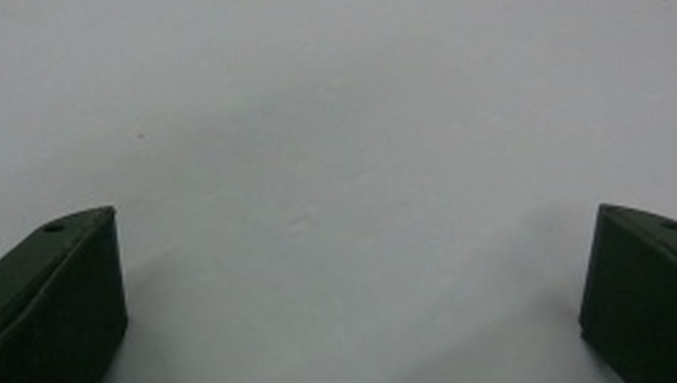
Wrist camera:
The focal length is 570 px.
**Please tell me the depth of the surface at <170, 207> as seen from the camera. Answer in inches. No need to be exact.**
Looks like 4 in.

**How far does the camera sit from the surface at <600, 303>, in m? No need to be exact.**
Its depth is about 0.09 m.

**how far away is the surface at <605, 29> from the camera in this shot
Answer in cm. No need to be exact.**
Maybe 14 cm.

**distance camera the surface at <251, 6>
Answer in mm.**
Close to 140 mm.

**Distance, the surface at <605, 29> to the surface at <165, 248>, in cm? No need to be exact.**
I'd say 12 cm.

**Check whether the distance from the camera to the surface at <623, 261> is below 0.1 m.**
Yep

